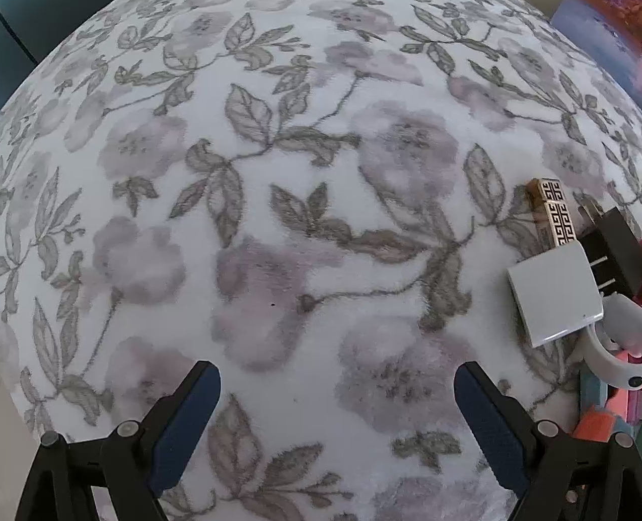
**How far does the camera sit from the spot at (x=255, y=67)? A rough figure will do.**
0.18 m

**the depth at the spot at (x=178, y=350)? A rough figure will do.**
0.14 m

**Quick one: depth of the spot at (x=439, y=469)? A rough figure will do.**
0.12 m

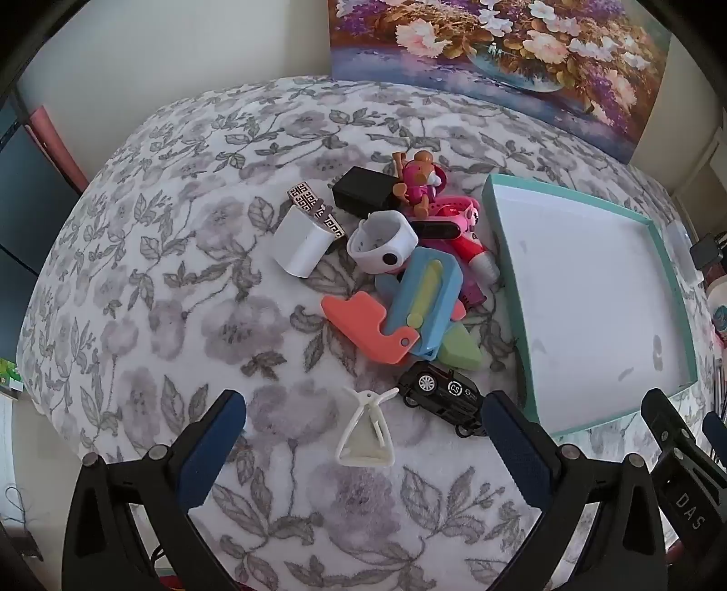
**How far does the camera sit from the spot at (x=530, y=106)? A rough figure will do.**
0.31 m

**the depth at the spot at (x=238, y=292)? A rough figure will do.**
0.22 m

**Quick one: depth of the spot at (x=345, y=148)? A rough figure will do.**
0.29 m

